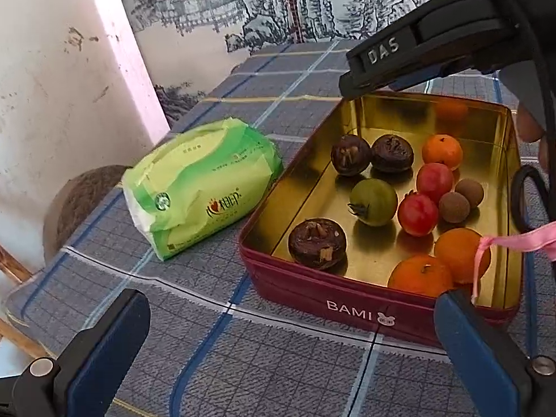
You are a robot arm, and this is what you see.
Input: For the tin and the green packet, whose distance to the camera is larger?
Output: The green packet
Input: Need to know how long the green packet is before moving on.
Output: Roughly 5.5 inches
